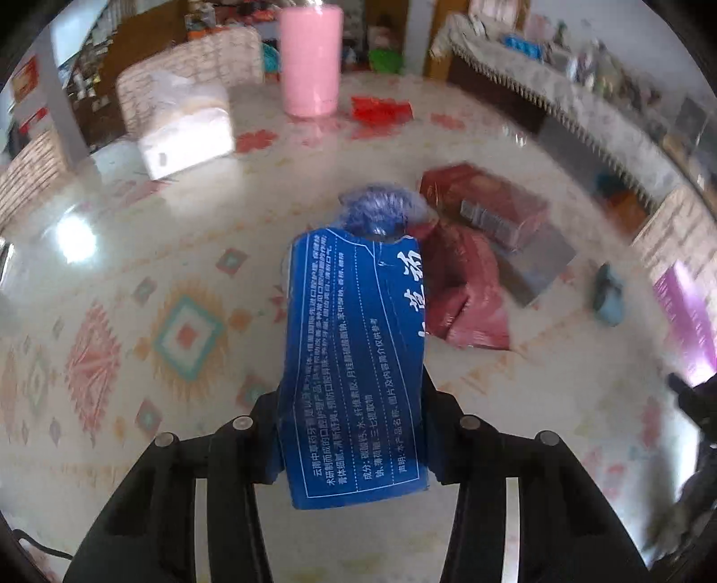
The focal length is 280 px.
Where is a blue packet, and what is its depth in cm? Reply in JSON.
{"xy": [349, 389], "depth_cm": 8.7}
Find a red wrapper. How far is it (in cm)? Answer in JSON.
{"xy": [464, 302], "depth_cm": 12.7}
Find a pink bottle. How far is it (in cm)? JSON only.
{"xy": [319, 93], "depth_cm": 25.0}
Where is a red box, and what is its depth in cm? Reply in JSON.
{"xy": [474, 197], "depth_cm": 16.4}
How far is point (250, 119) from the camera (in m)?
0.28
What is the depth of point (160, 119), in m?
0.17
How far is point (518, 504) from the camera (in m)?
0.10
